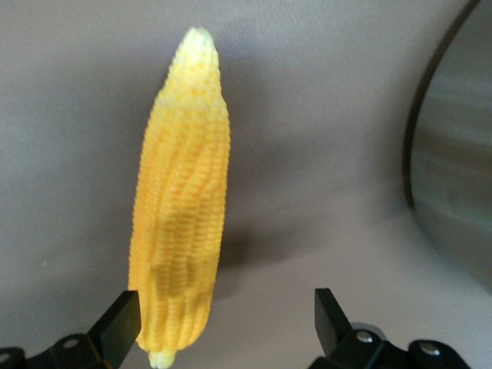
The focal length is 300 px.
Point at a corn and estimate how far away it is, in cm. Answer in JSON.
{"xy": [180, 199], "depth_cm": 14.3}
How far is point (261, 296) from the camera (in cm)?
22.0
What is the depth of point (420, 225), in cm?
20.8
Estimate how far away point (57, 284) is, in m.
0.200
